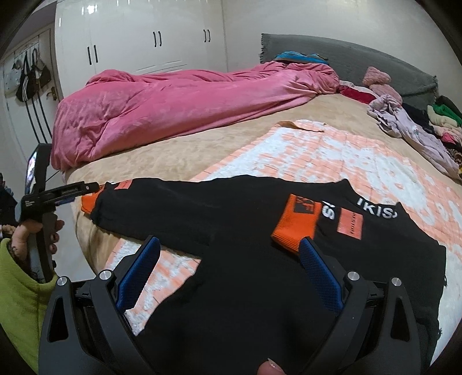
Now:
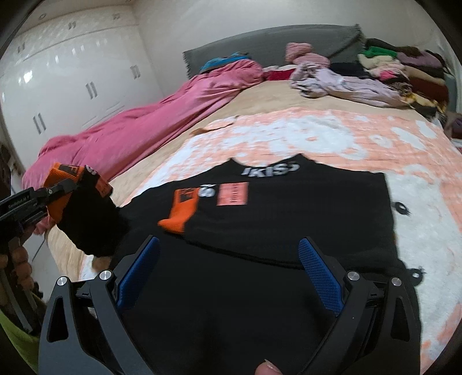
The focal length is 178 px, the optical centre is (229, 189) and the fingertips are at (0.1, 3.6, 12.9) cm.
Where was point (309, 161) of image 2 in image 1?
[405, 214]
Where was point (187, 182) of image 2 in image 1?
[297, 187]
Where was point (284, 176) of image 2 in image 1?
[388, 221]
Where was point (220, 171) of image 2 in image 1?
[334, 189]
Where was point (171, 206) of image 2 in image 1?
[281, 211]
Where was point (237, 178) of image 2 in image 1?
[352, 206]
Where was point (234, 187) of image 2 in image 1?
[353, 216]
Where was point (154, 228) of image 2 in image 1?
[260, 236]
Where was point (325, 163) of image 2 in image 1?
[413, 220]
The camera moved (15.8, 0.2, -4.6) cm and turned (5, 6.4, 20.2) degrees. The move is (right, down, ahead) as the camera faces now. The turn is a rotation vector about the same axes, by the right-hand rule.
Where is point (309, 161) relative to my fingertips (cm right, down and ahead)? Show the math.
Same point in image 1: (405, 214)
Lens distortion: too large to triangulate
Depth ~ 27.9 cm
Right of the camera ~ 13.6 cm
Down from the camera ~ -4.8 cm
From the fingertips = (right, down, depth) - fingertips = (13.6, -4.8, 27.9) - (0.1, 3.6, 12.9) = (13.5, -8.4, 15.0) cm
Between the fingers? no
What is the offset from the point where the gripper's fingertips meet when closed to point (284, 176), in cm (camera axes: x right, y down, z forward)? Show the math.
Same point in image 1: (388, 221)
Lens distortion: too large to triangulate
Depth ~ 27.4 cm
Right of the camera ~ 8.7 cm
Down from the camera ~ -2.1 cm
From the fingertips = (right, down, depth) - fingertips = (8.7, -2.1, 27.4) - (0.1, 3.6, 12.9) = (8.6, -5.7, 14.5) cm
Between the fingers? no
